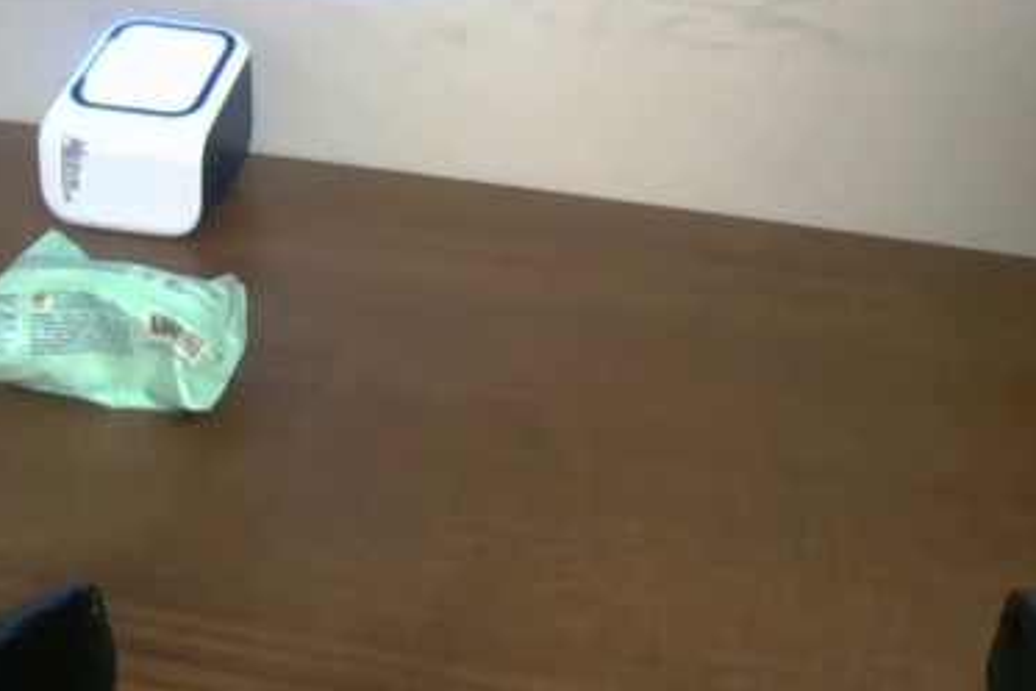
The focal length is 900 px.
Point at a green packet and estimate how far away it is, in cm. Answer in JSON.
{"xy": [115, 334], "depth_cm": 35.3}
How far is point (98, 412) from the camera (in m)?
0.372
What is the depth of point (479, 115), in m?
0.607
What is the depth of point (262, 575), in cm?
30.9
